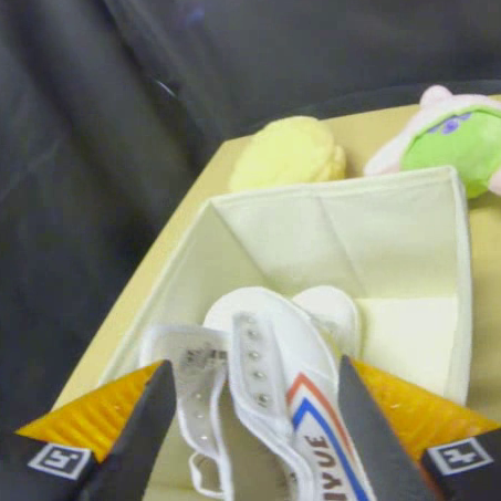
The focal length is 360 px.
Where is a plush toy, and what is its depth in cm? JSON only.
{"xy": [289, 156], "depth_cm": 43.1}
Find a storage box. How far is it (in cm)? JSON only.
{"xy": [368, 236], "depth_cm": 25.6}
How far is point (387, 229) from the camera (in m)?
0.24
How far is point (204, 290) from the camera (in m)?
0.26
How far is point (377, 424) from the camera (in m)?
0.09
